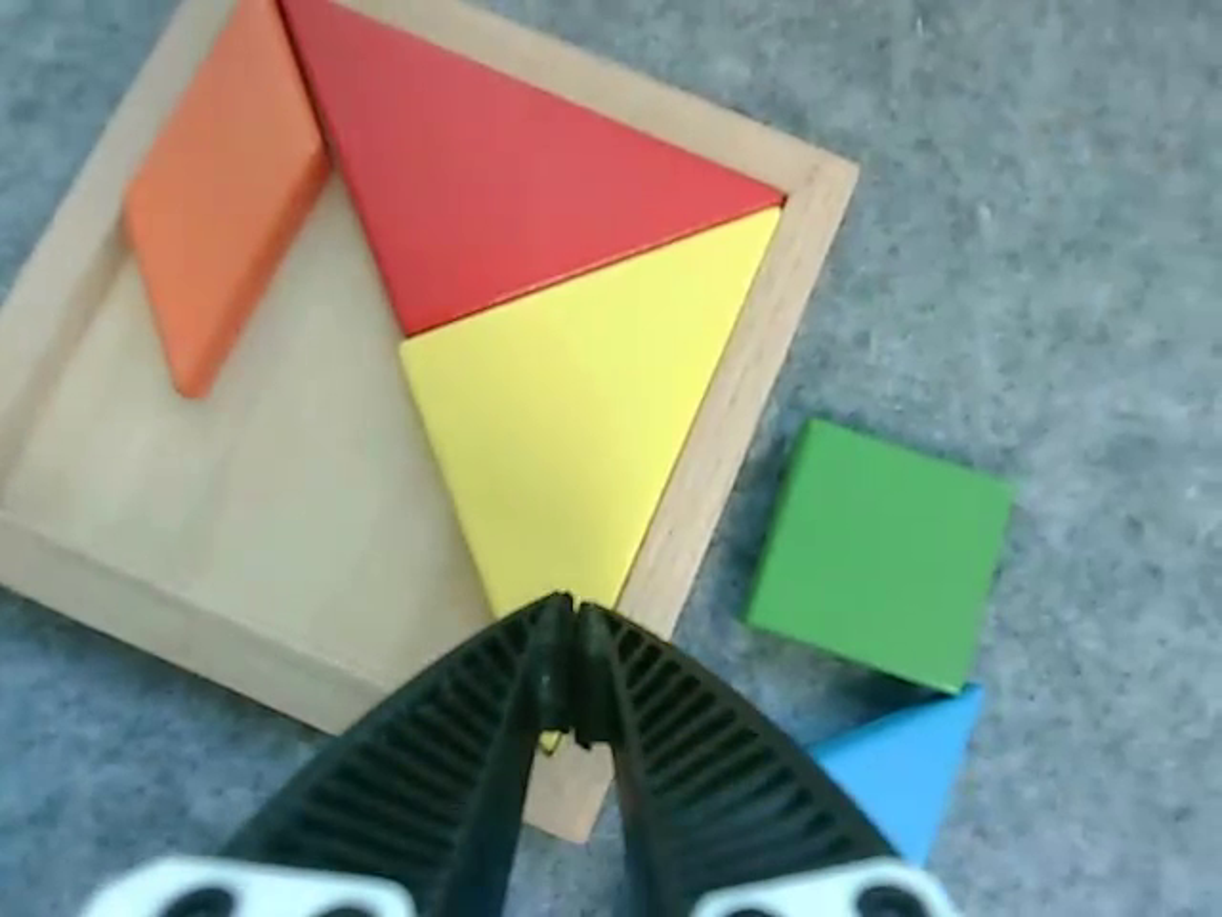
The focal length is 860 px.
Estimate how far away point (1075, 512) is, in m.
0.15
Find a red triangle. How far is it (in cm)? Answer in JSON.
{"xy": [480, 182], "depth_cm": 14.5}
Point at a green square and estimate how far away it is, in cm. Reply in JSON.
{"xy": [879, 554], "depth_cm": 13.8}
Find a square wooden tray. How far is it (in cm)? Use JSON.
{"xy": [231, 480], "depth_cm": 14.4}
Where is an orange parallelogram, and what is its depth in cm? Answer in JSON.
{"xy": [220, 191], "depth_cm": 14.4}
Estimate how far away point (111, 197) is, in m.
0.14
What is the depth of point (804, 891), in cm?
7.2
